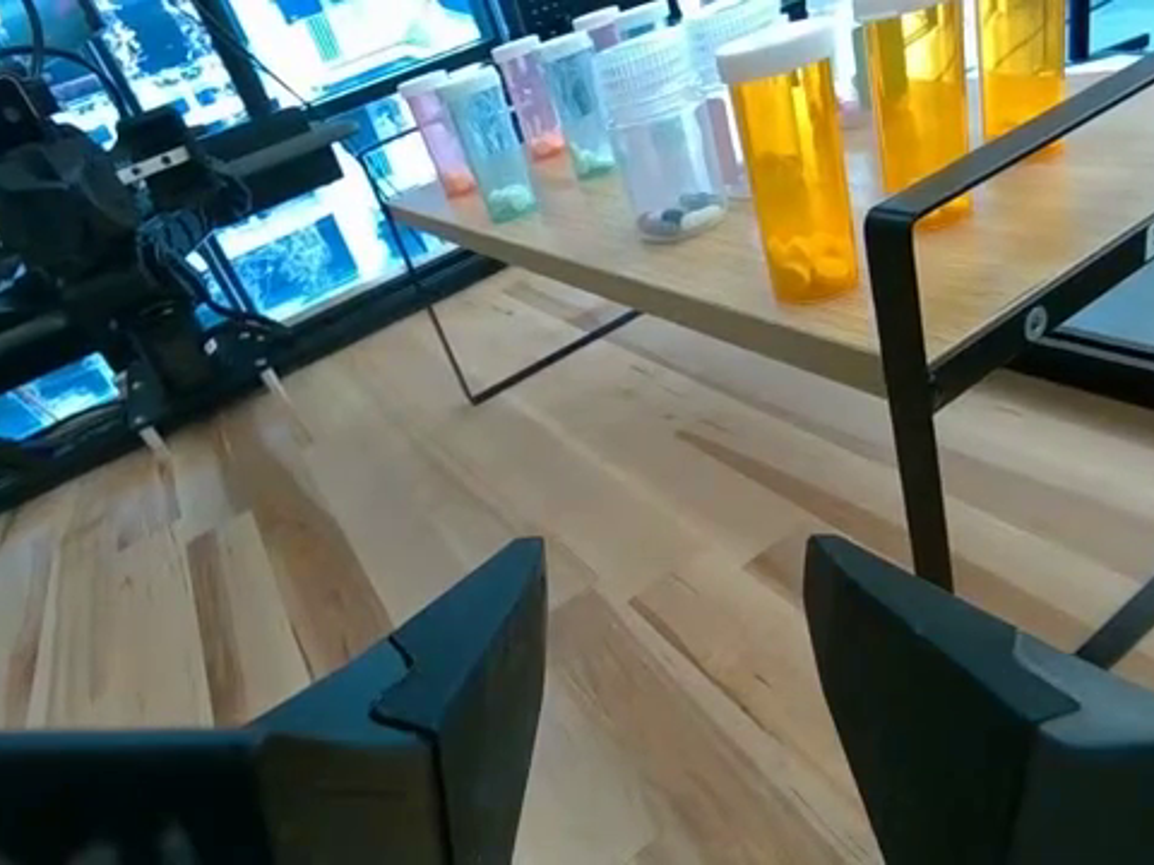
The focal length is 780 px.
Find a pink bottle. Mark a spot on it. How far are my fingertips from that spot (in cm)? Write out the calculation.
Where the fingertips would meet: pixel (690, 566), depth: about 10.9 cm
Pink bottle: pixel (419, 92), depth: about 39.4 cm
Ahead = object depth - fingertip depth = 39.4 - 10.9 = 28.5 cm
Right of the fingertips: about -11.0 cm
Down from the fingertips: about -19.2 cm
Straight-line distance = sqrt(ahead^2 + right^2 + down^2) = sqrt(28.5^2 + (-11.0)^2 + (-19.2)^2) = 36.1 cm
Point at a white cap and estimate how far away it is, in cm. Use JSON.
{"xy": [787, 46], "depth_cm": 17.4}
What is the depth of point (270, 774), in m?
0.036
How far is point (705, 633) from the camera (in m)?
0.309
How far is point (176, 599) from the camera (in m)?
0.441
